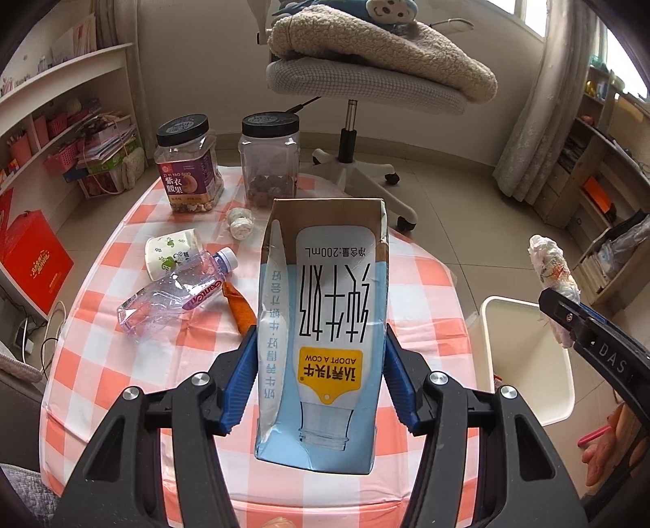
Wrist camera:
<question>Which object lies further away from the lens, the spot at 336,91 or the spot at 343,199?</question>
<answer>spot at 336,91</answer>
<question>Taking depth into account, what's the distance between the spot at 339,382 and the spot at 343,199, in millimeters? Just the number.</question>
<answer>74</answer>
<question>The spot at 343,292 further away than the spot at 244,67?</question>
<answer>No</answer>
